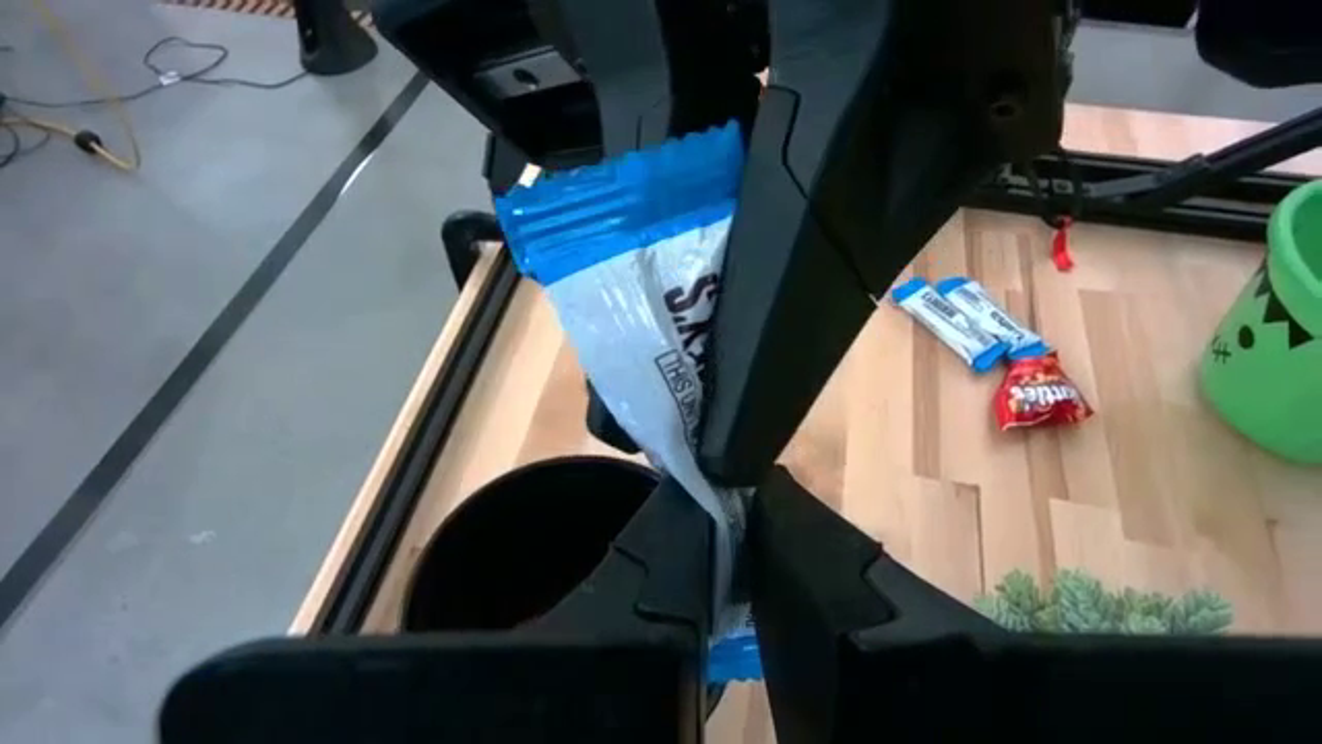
width of the red sweet at pixel (1037,387): 2.2 inches
direct distance the red sweet at pixel (1037,387)–the green bucket at pixel (1263,339): 4.9 inches
the red sweet at pixel (1037,387) depth (from camera): 17.7 inches
